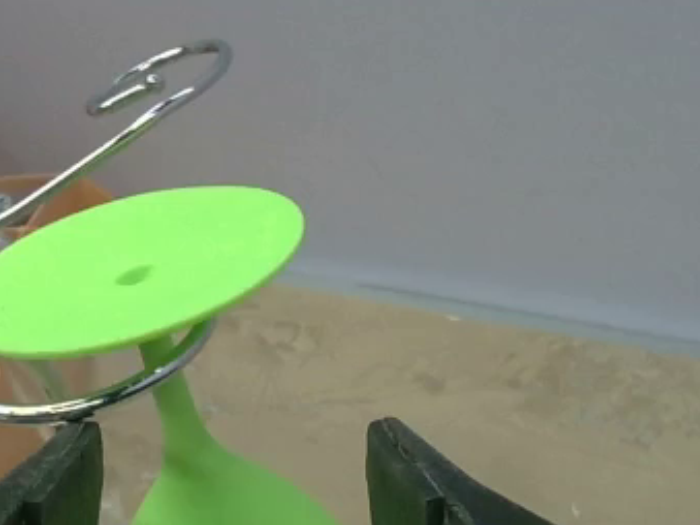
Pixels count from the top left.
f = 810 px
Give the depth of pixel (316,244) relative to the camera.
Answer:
roughly 69.1 centimeters
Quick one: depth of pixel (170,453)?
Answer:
roughly 18.7 centimeters
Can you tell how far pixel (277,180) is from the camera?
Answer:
roughly 66.4 centimeters
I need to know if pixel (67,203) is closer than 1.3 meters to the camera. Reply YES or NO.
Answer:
YES
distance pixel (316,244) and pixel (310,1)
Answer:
roughly 20.6 centimeters
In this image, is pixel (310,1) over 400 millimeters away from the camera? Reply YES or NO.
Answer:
YES
